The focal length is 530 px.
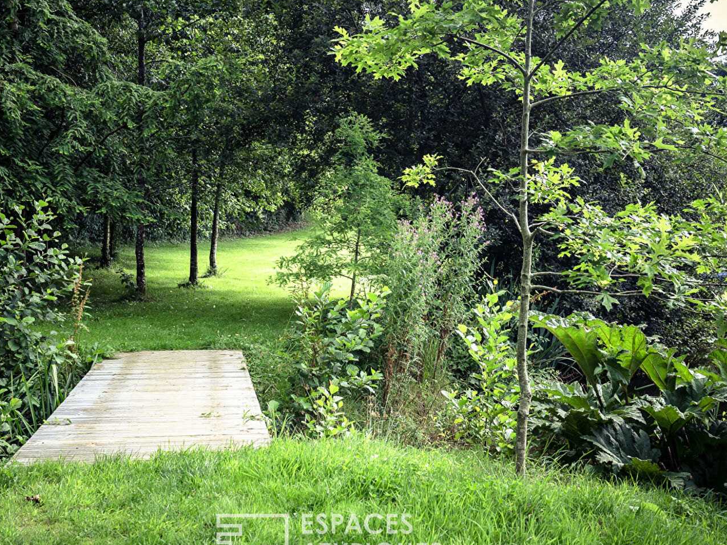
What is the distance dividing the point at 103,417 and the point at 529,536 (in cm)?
310

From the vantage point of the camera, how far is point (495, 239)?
8043mm

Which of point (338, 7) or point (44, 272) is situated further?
point (338, 7)

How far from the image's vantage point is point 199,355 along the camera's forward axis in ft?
20.4

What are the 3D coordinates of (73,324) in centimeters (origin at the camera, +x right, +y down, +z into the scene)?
(-373, 67, 658)

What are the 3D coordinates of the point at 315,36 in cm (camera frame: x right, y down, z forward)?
(-87, -417, 941)

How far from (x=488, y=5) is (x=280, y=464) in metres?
2.72

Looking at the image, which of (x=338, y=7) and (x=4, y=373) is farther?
(x=338, y=7)

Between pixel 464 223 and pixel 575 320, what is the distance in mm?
2434

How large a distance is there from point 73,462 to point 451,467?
7.09ft

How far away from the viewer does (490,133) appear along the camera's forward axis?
835cm

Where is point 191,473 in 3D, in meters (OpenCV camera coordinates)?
(-0.92, 1.08, 2.77)

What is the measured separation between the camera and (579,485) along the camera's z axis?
2.93 m

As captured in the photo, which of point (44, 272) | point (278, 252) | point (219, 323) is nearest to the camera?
point (44, 272)

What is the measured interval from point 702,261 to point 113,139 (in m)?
9.55

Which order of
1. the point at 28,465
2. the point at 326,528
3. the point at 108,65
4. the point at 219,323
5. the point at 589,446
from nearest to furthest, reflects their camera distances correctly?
1. the point at 326,528
2. the point at 28,465
3. the point at 589,446
4. the point at 219,323
5. the point at 108,65

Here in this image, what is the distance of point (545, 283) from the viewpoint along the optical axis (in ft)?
26.7

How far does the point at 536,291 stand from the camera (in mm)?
7862

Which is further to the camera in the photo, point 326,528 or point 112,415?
point 112,415

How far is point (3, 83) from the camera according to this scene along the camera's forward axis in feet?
22.4

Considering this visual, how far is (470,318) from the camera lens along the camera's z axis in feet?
18.7

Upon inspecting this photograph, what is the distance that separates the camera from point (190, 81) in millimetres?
8485

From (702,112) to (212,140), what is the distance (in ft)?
28.7
